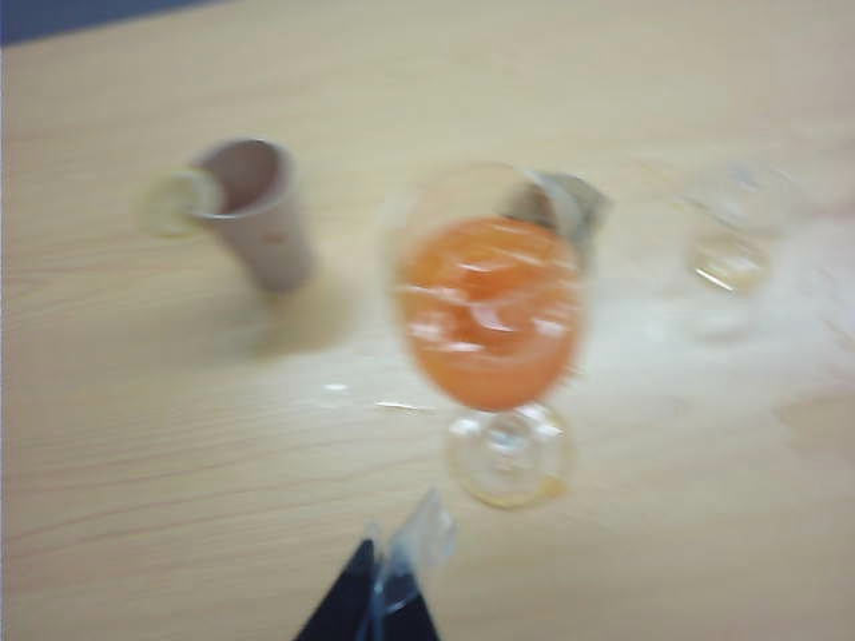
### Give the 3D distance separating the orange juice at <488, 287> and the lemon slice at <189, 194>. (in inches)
Best guess: 9.6 in.

